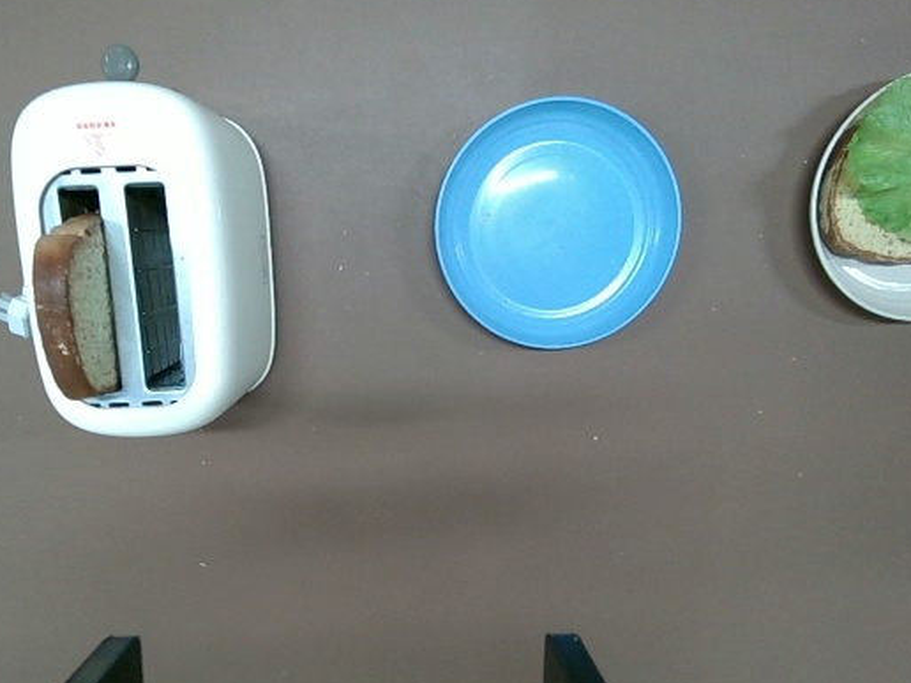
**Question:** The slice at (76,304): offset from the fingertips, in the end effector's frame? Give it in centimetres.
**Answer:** 16.7 cm to the left, 9.1 cm up, 23.0 cm forward

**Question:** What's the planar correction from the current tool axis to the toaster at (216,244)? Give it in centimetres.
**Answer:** 9.7 cm to the left, 13.0 cm up

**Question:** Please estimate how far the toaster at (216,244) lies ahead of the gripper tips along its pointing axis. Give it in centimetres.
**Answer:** 27.3 cm

